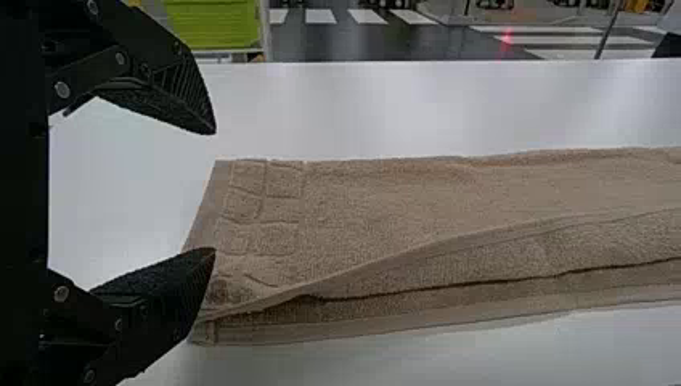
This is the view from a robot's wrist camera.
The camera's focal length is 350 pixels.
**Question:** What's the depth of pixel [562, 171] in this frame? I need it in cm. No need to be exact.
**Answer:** 31

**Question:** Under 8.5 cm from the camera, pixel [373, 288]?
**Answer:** no

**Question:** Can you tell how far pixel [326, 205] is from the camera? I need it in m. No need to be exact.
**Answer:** 0.27

